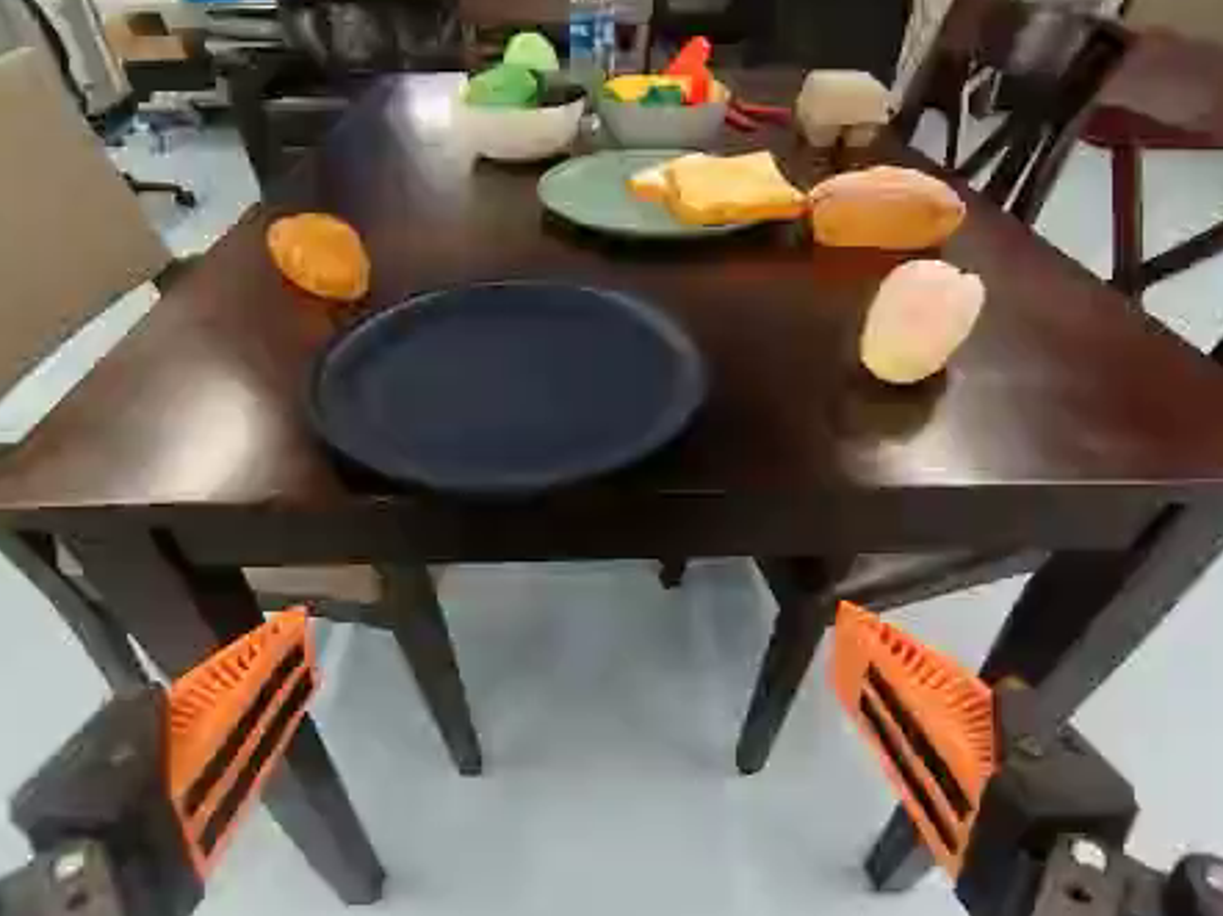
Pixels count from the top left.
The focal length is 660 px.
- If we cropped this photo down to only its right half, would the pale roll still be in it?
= yes
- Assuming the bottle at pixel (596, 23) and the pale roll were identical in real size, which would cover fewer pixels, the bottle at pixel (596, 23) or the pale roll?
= the bottle
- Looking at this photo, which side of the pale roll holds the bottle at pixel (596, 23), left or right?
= left
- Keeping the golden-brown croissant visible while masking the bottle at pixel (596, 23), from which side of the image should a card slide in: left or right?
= right
